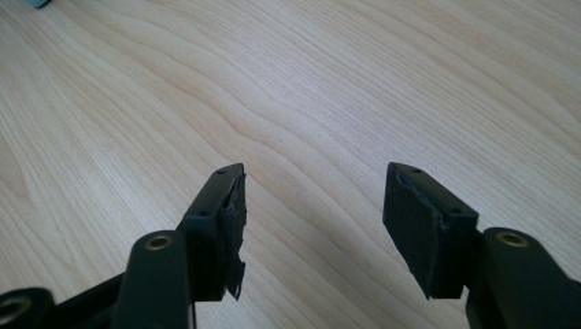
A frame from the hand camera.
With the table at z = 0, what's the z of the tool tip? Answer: 3.9 cm.
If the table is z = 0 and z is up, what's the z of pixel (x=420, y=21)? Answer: 0.0 cm.
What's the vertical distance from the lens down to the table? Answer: 14.8 cm.
